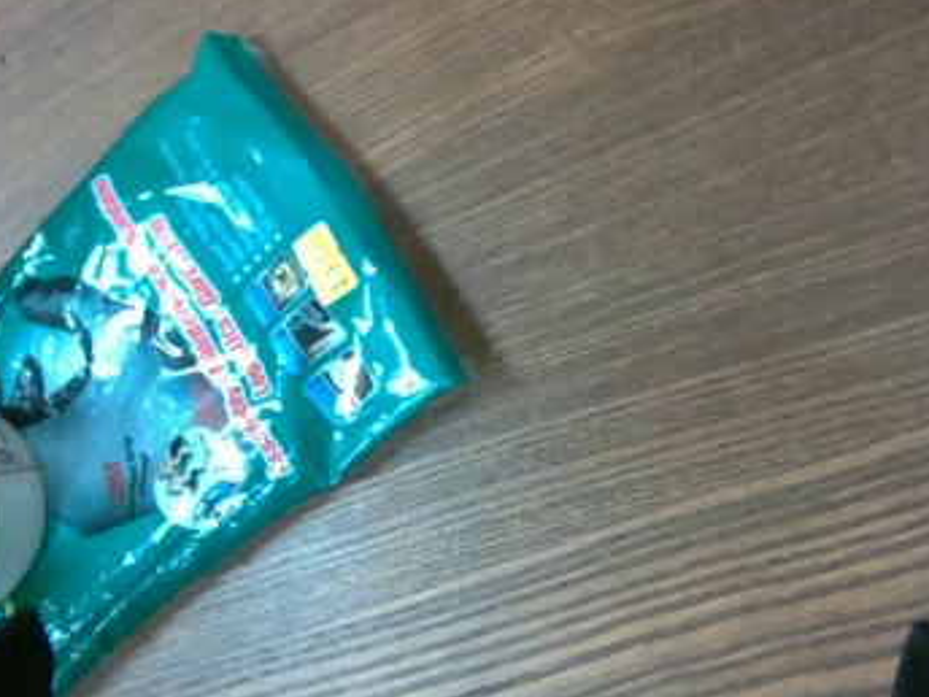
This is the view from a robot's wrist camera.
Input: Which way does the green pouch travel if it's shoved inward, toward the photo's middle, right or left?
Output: Right.
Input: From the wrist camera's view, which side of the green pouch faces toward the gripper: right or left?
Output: Right.
